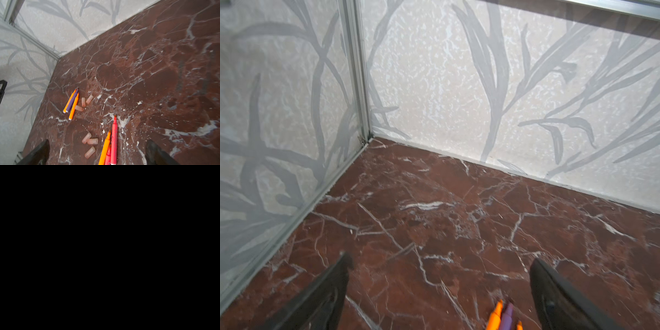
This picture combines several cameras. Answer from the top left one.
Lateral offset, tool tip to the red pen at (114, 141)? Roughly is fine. Best guess: 5 cm to the right.
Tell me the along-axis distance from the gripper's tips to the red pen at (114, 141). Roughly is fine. Estimated 12 cm.
